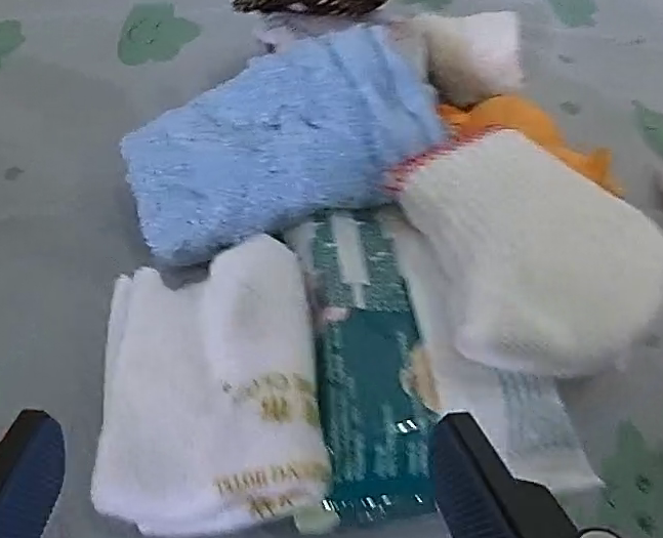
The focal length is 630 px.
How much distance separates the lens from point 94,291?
0.733ft

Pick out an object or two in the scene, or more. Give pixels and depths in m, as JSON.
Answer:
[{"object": "blue towel", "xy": [278, 156], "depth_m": 0.220}, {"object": "white sock", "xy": [541, 256], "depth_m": 0.185}, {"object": "teal packet", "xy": [373, 397], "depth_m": 0.177}, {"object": "white hotel towel", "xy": [209, 410], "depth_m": 0.167}]

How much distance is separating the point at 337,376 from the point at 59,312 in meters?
0.108

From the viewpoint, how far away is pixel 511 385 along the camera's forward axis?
17.8cm

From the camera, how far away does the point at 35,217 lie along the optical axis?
23.8cm

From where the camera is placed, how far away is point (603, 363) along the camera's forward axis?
0.176 metres

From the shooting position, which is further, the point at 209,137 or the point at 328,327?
the point at 209,137

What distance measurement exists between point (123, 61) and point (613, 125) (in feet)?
0.930

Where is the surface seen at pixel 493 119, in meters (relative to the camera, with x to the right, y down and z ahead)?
(0.070, -0.063, 0.259)

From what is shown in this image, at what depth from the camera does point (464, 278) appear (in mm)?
184

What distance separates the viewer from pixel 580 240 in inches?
7.46

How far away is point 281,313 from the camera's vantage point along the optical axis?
18.2 centimetres

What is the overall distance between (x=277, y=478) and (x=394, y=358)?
0.054 m

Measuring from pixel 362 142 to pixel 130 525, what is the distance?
14.8 centimetres

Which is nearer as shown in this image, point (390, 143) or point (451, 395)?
point (451, 395)

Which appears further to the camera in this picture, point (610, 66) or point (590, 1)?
point (590, 1)

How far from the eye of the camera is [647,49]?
42.1 cm

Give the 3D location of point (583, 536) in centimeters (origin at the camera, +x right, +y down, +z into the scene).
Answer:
(3.6, 3.7, 7.8)
